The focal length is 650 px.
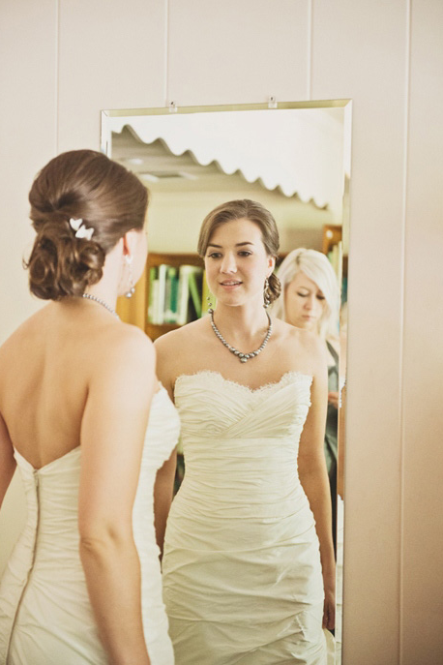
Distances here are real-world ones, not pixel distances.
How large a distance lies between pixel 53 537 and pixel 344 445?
93 cm

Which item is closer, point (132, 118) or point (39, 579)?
point (39, 579)

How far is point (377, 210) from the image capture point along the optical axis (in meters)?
1.92

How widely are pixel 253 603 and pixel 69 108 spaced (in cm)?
160

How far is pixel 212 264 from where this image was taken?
1.86 meters

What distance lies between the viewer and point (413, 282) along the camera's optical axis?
1916 millimetres

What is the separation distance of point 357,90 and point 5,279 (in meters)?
1.25

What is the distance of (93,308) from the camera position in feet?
4.45

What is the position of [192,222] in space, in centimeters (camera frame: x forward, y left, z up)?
(191, 8, 32)

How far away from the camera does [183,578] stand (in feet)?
5.95

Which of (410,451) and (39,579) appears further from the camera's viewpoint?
(410,451)

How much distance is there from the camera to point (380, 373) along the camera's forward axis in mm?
1930

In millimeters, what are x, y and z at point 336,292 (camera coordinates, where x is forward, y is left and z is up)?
(1902, -336, 116)

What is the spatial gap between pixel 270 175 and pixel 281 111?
199 millimetres

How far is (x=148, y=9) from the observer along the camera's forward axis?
204cm

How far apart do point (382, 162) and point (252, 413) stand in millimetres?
838

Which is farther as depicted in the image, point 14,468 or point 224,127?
point 224,127

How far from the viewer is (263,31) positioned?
1.97 meters

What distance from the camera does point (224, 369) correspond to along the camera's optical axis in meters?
1.80

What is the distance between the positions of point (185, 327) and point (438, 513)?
925 mm

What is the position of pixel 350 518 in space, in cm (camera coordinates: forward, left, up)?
(194, -39, -55)
